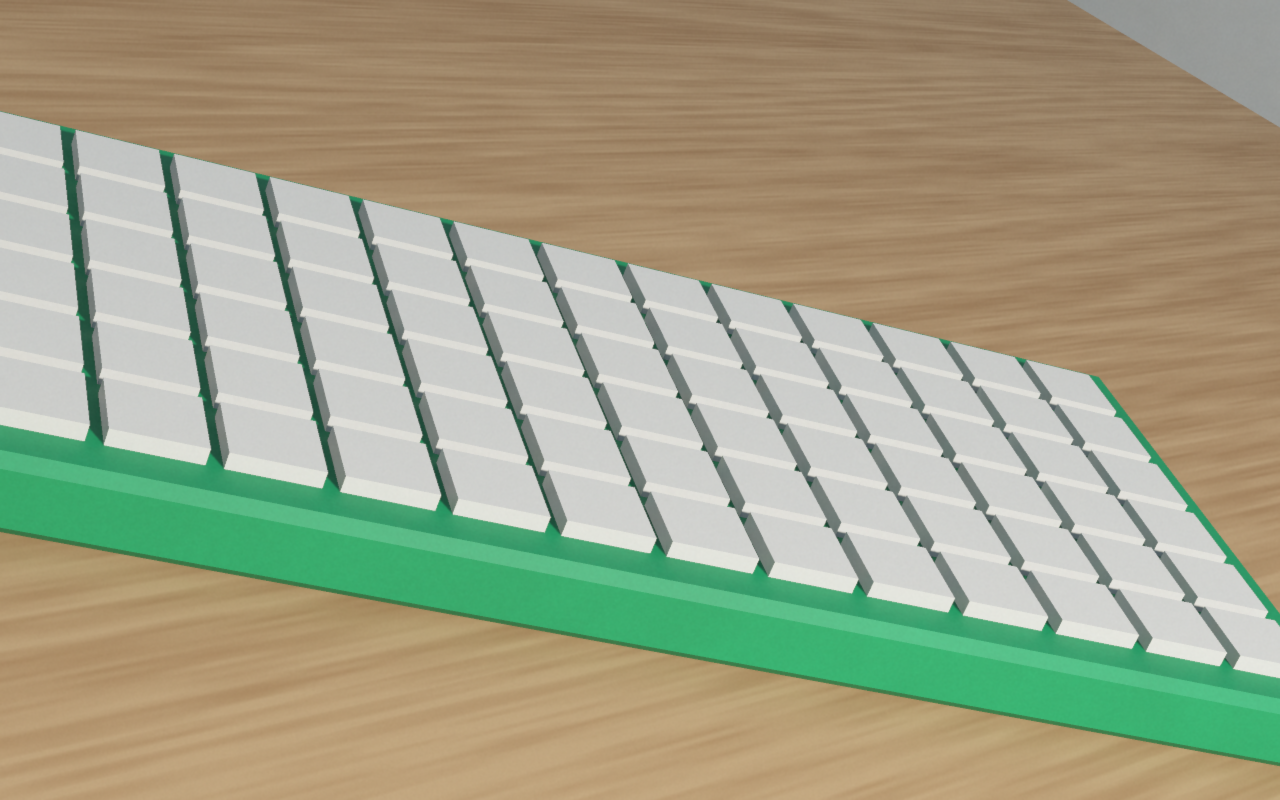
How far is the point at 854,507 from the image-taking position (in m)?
0.470

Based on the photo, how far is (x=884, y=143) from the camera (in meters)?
0.725

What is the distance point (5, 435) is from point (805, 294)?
25.1 cm

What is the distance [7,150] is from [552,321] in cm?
10.5

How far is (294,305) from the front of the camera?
1.527ft

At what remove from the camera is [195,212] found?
47.8 cm

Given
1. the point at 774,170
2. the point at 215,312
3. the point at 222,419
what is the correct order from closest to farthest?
1. the point at 222,419
2. the point at 215,312
3. the point at 774,170

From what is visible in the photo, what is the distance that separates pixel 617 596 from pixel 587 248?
0.168 m

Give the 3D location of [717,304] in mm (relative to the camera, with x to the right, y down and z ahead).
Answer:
(16, -20, 534)

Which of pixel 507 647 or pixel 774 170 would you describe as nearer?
pixel 507 647

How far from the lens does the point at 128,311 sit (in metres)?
0.434

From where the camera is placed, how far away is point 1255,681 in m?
0.474

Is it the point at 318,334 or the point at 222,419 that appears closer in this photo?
the point at 222,419

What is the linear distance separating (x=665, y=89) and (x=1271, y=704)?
0.938ft

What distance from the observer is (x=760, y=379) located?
19.96 inches

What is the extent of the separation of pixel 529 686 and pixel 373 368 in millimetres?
69

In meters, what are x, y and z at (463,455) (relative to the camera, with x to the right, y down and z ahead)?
(-0.029, 0.009, 0.432)

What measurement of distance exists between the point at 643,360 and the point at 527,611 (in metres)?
0.085

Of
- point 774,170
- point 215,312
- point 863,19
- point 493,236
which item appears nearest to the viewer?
point 215,312

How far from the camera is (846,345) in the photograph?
0.537m

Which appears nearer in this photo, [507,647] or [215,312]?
[507,647]

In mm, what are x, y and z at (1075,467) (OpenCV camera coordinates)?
(87, 14, 524)

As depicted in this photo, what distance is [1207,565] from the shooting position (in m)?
0.505
